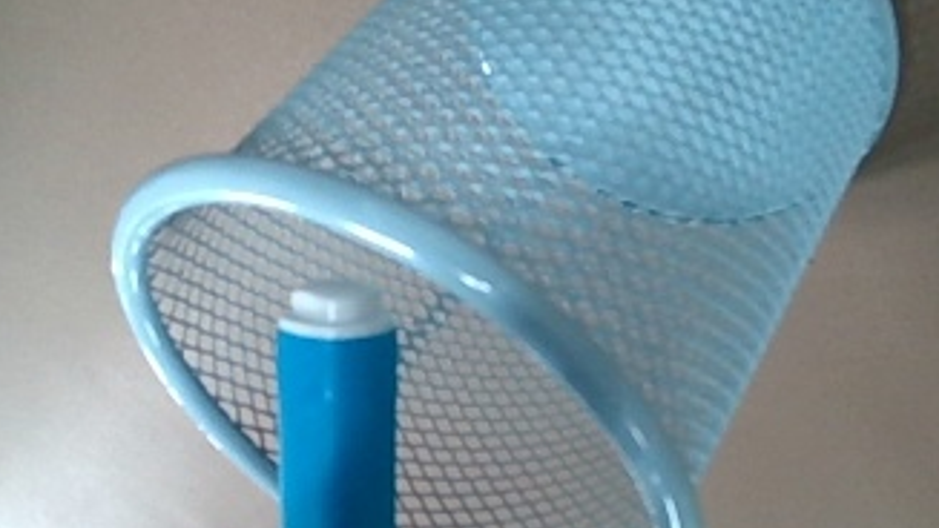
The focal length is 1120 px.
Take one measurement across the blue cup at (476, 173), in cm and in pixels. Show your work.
Real span ≈ 7.1 cm
Edges: (290, 95), (788, 304)
Span in pixels = √((788 − 290)² + (304 − 95)²) = 540 px
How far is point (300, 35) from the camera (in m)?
0.25
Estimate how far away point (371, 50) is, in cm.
14.2
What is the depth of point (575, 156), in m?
0.13
